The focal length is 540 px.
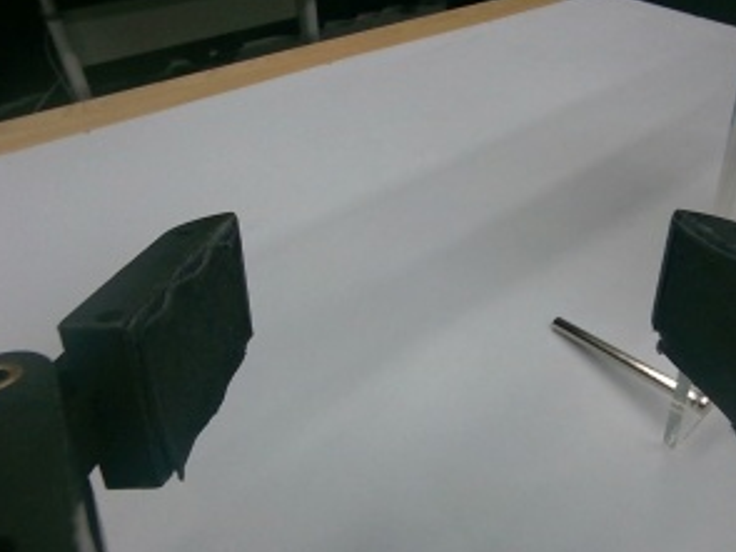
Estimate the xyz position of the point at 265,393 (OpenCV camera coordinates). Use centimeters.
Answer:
(-4.0, 4.6, 21.9)

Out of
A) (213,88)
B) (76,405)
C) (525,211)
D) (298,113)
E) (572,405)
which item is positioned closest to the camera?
(76,405)

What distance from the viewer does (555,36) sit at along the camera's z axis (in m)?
0.531

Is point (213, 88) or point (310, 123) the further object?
point (213, 88)

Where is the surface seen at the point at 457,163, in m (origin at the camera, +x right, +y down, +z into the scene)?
(0.059, -0.073, 0.346)

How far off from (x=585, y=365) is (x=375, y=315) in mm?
94

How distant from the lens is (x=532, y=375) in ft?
0.720

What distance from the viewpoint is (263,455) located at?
19.8 cm

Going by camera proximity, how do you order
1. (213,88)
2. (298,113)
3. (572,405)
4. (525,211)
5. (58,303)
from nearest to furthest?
(572,405), (58,303), (525,211), (298,113), (213,88)

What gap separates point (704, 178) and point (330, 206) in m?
0.238

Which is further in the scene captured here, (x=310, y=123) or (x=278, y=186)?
(x=310, y=123)

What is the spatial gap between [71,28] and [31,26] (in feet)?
0.297

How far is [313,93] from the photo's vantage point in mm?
429

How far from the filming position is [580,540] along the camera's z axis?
0.169 m

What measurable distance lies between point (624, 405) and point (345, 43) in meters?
0.482

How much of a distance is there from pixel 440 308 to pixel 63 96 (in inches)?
70.68

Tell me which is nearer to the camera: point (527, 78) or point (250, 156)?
point (250, 156)

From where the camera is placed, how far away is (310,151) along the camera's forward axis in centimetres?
36.3

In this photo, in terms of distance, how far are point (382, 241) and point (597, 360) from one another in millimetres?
124

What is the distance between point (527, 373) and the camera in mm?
220

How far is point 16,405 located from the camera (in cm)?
6.5

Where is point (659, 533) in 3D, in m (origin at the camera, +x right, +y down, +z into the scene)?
(0.095, 0.084, 0.169)

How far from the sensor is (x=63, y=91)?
166.5 cm
